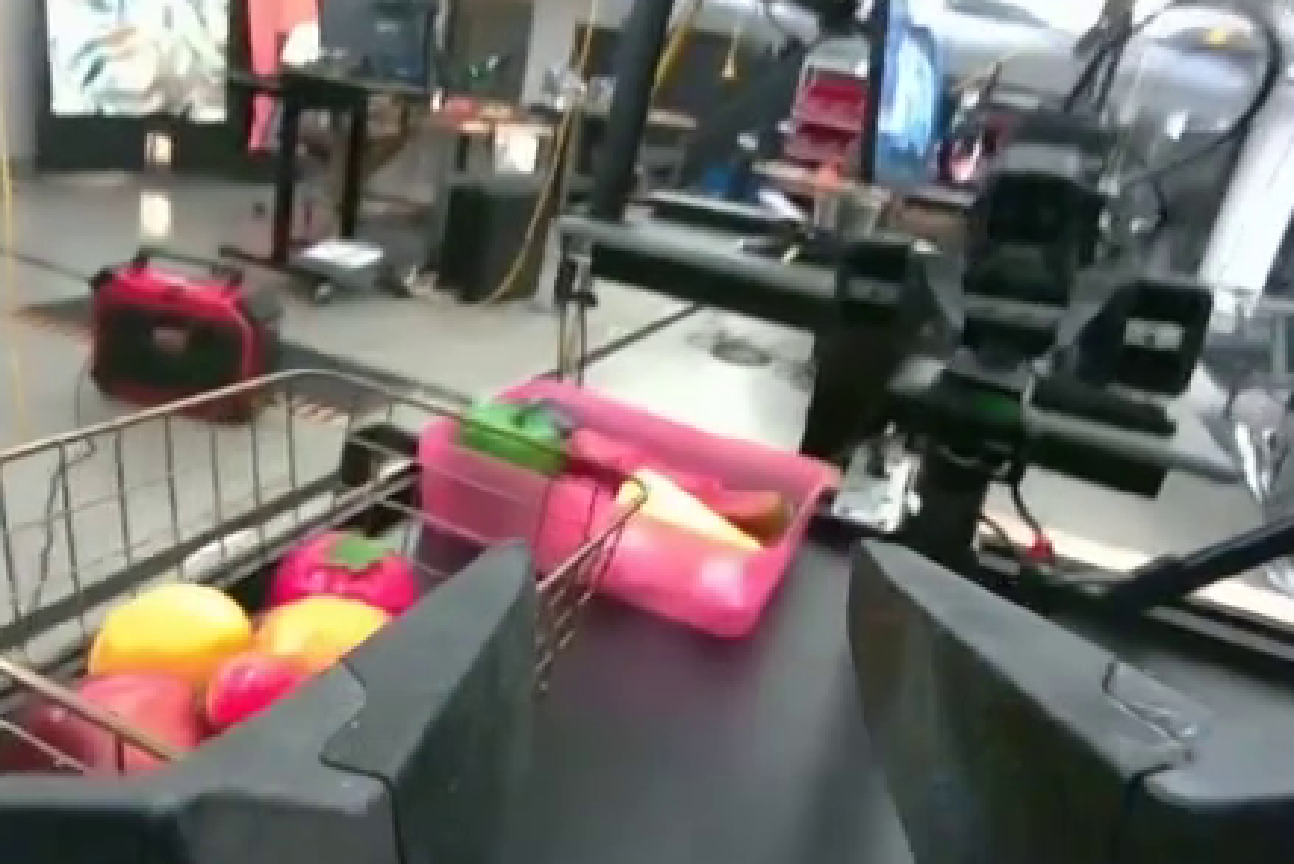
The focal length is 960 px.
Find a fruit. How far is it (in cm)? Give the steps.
Position in the image: (178, 629)
Edges: (105, 624), (248, 641)
Apparent size = √((248 − 105)² + (641 − 624)²) = 144 px
Physical size ≈ 6.0 cm
Distance = focal length × physical size / apparent size = 960 × 6.0 / 144 = 40.0 cm
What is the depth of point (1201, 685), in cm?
63.5
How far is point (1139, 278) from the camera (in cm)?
48.2
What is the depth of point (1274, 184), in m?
4.316
